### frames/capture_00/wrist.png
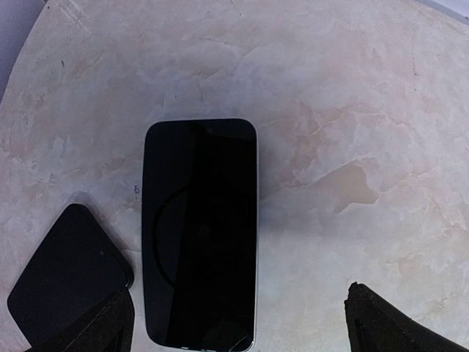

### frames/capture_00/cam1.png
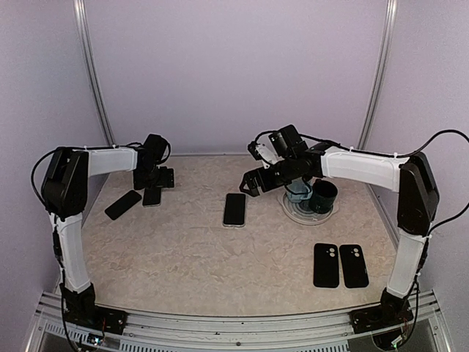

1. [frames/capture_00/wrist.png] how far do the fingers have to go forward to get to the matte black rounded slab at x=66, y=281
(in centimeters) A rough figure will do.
~4 centimetres
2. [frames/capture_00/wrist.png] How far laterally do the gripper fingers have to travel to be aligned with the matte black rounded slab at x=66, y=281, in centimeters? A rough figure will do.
left: 12 centimetres
